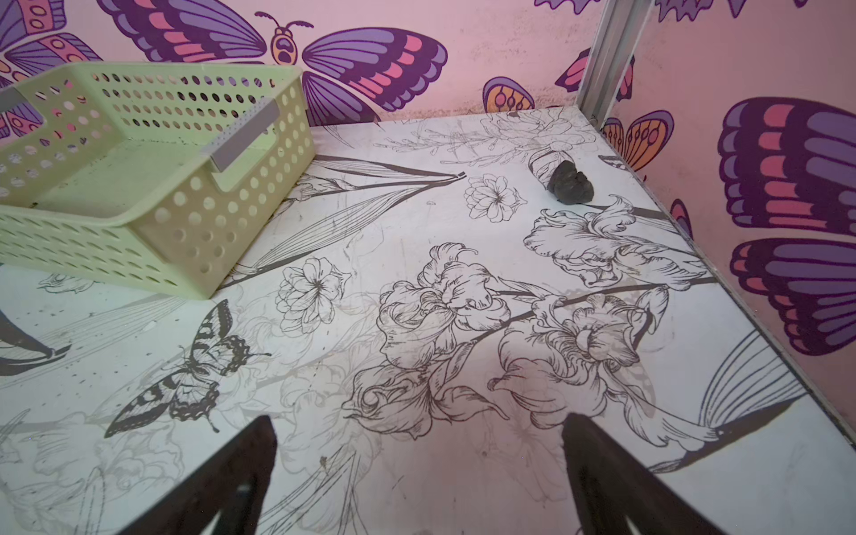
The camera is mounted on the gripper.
The left/right displacement of the pale yellow-green storage box near 158,166 relative to the tool tip is 30 centimetres left.
The depth of the pale yellow-green storage box near 158,166 is 34 centimetres.
